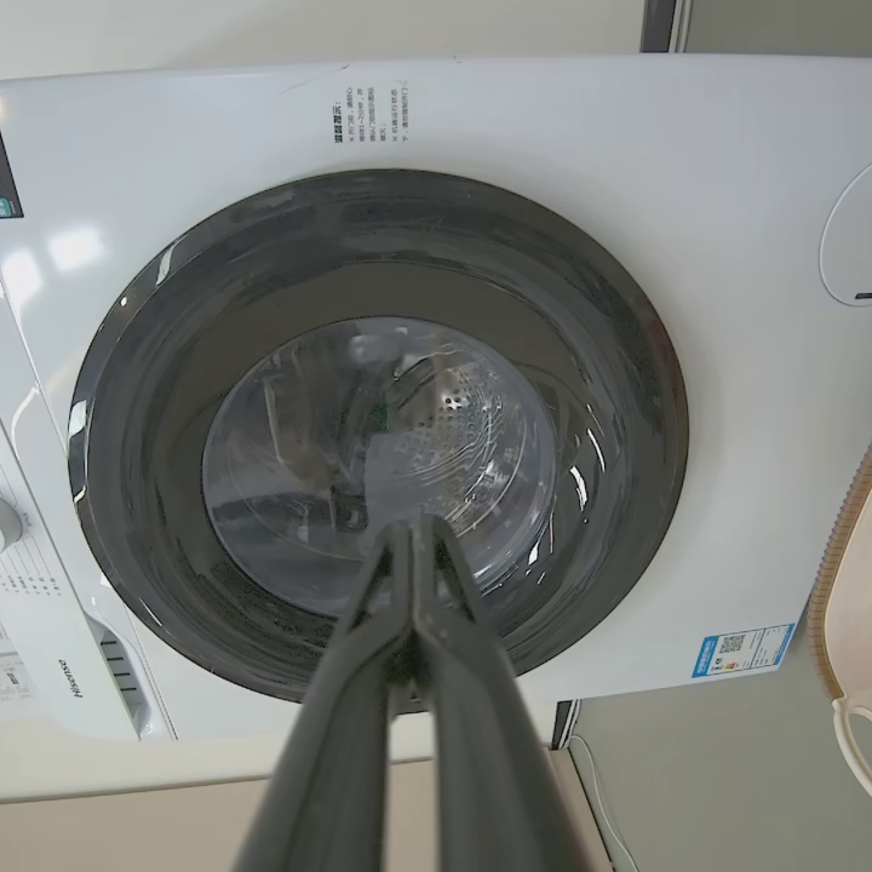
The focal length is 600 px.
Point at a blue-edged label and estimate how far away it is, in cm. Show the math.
Position in the image: (733, 652)
Edge pixels: (697, 658), (787, 644)
Span in the image = √((787 − 697)² + (658 − 644)²) = 91 px
Real span ≈ 9.2 cm
Distance = focal length × real span ÷ span in the image = 600 × 9.2 ÷ 91 = 60.7 cm
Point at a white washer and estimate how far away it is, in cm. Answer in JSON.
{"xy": [675, 213], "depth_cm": 36.9}
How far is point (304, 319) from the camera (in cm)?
39.6
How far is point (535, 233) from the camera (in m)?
0.36
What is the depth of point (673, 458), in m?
0.46
